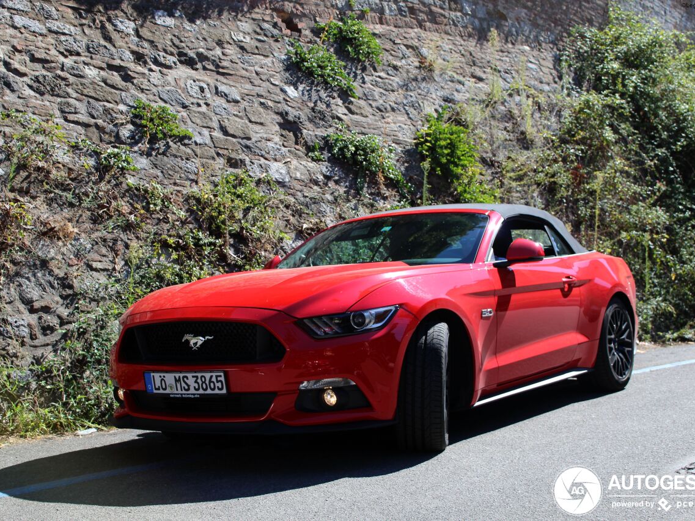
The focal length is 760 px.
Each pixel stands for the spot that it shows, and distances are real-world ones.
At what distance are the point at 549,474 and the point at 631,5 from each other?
1653 cm

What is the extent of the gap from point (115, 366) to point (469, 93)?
9.97m

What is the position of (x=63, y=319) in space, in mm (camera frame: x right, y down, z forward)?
(-2489, 519, 6632)

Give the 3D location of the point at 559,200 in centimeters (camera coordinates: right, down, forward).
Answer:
(358, -101, 1274)

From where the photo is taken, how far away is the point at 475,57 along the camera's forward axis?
46.0 feet

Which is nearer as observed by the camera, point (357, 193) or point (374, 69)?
point (357, 193)

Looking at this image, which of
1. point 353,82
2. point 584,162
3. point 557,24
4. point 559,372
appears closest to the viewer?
point 559,372

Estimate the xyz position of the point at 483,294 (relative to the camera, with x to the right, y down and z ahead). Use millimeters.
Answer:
(861, 212, 4768)

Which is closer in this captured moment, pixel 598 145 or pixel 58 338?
pixel 58 338

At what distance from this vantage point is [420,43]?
43.0 feet

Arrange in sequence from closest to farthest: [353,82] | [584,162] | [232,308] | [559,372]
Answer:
[232,308] < [559,372] < [353,82] < [584,162]

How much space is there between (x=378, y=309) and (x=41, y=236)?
4.17 meters

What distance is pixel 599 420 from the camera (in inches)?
208

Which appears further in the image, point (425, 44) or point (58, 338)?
point (425, 44)

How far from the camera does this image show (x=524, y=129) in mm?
13497

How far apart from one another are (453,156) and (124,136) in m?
5.00

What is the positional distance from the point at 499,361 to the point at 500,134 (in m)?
8.74

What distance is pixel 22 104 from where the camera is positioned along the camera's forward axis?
7.81m

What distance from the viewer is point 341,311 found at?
13.1ft

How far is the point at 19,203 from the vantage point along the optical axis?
703 centimetres

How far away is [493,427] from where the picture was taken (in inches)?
204

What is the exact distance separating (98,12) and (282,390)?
23.0ft

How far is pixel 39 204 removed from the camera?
715 cm
